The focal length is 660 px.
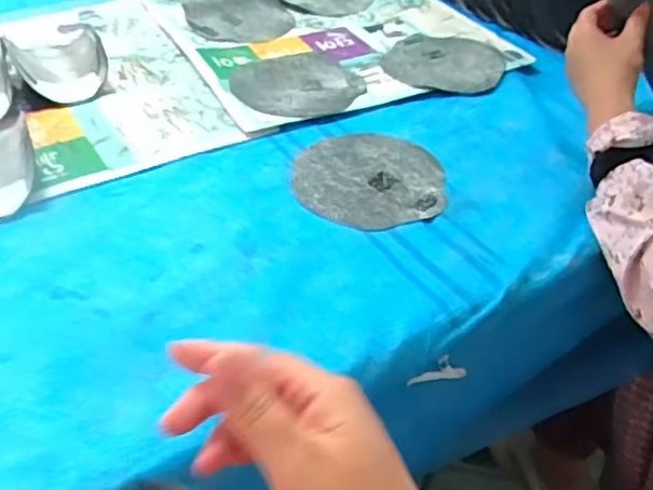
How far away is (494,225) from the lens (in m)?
0.586

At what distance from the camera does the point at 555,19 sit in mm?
848

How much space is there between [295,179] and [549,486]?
66.1cm

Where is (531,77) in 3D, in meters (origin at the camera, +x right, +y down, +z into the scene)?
(0.241, -0.197, 0.776)

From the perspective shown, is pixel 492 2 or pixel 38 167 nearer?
pixel 38 167

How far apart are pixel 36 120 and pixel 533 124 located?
0.527 m

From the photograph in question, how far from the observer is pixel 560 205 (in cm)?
60.3

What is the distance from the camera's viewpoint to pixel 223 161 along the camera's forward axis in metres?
0.645

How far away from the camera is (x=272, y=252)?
1.821 ft

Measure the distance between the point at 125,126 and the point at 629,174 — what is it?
489mm

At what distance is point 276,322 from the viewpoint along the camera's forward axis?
49.2 cm

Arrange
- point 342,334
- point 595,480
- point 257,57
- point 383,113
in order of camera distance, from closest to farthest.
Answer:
point 342,334 < point 383,113 < point 257,57 < point 595,480

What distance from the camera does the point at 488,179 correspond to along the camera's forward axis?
0.642 meters

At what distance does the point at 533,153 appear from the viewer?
0.669m

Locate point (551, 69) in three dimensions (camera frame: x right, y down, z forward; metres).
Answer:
(0.267, -0.209, 0.786)

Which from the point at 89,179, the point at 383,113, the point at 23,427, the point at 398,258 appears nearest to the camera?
the point at 23,427

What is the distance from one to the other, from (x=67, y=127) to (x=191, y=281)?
10.78 inches

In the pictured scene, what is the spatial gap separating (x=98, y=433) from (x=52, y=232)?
0.211 m

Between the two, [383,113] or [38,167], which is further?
[383,113]

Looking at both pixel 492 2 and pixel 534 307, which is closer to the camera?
pixel 534 307

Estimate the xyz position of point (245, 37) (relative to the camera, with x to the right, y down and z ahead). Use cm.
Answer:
(-10.5, -27.0, 85.7)

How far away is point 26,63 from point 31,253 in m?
0.279

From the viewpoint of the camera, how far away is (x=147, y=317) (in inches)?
19.37
